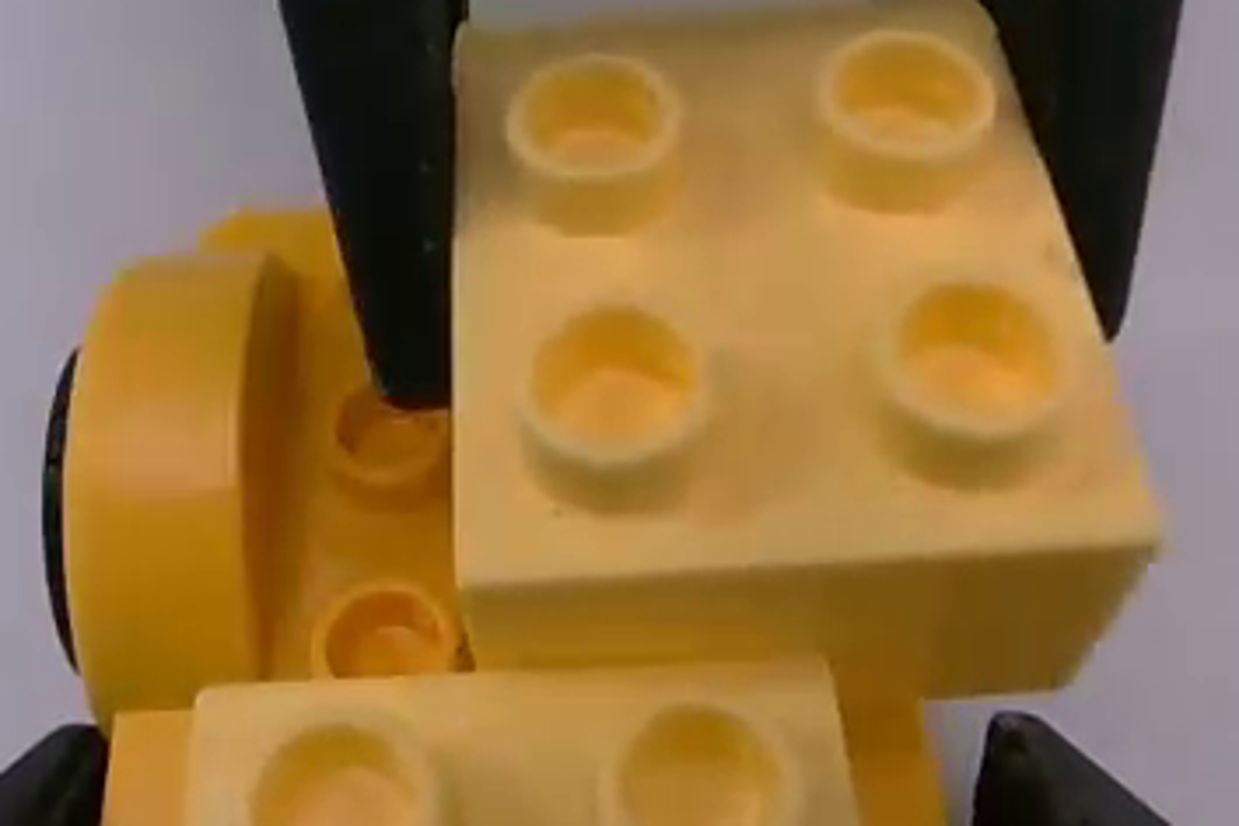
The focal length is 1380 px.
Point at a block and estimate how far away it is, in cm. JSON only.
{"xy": [785, 372], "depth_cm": 7.0}
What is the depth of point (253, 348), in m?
0.091
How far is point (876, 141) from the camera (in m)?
0.074
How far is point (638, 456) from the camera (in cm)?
6.5
